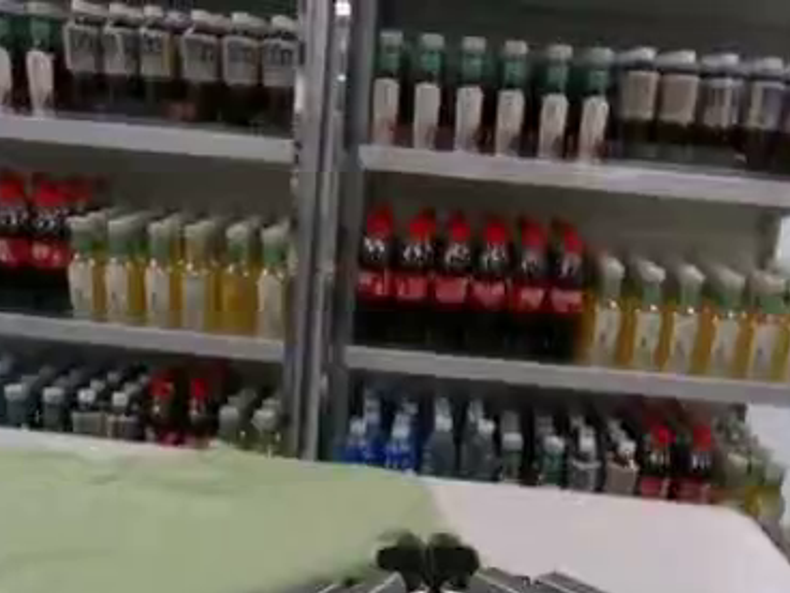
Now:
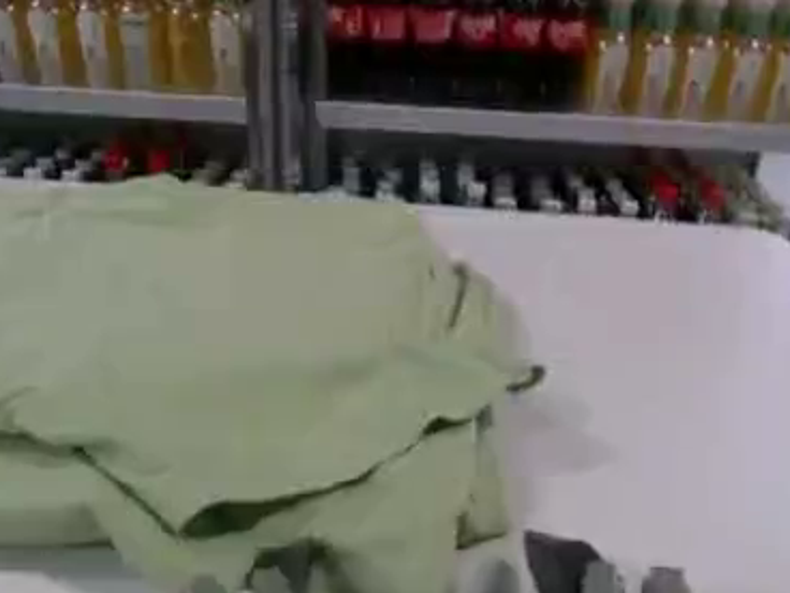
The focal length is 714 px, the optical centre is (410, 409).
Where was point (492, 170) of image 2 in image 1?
[500, 408]
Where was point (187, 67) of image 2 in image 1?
[235, 315]
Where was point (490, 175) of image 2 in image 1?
[498, 412]
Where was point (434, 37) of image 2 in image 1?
[451, 299]
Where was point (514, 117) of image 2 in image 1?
[520, 367]
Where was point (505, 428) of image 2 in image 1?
out of view
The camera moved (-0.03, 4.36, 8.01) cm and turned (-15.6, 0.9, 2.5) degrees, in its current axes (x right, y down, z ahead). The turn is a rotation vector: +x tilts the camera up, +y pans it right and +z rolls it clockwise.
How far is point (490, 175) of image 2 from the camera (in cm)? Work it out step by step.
Same point in image 1: (498, 412)
Lens distortion: small
With the camera's turn undone = (498, 412) rotated by (15.6, -0.9, -2.5) degrees = (485, 209)
Disparity in y = 209 - 175 = 34 px
Pixels from centre = 209 - 409 = -200 px
Depth = (focal length * move down - pixels from centre * move ahead) / disparity = (714 * 4.36 - (-200) * 8.01) / 34 = (3113.04 - (-1602)) / 34 = 4715.04 / 34 = 138.7 cm
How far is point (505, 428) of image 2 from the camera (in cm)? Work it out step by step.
Same point in image 1: out of view, so can't triangulate
Depth ~ 30.9 cm
